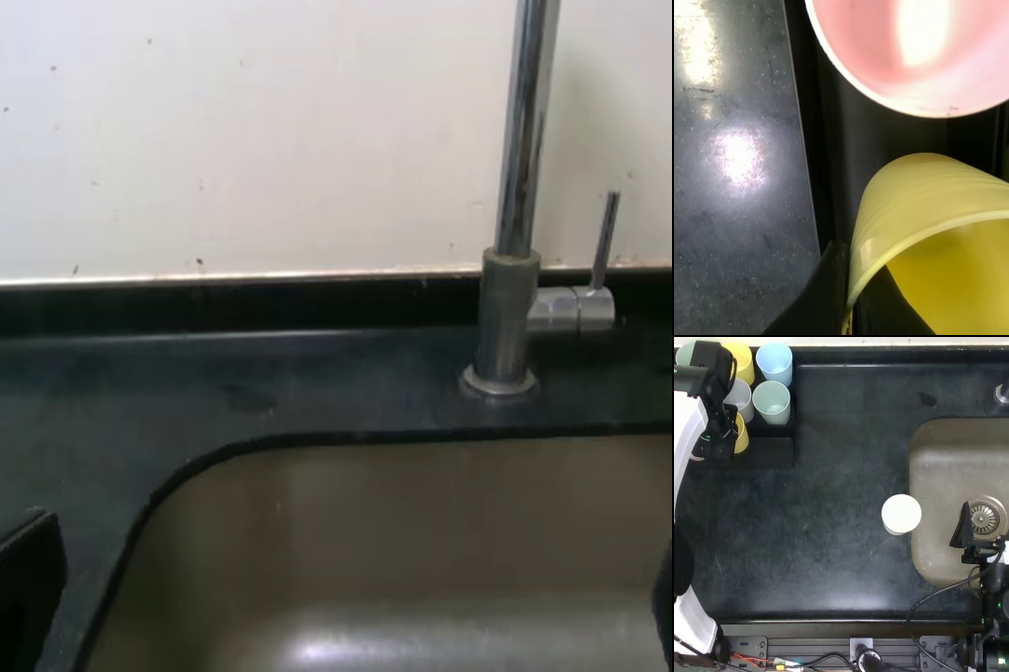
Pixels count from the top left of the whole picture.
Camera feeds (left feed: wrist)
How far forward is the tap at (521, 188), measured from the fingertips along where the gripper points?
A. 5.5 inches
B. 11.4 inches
B. 11.4 inches
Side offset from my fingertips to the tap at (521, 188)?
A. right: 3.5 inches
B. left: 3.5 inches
A. right: 3.5 inches
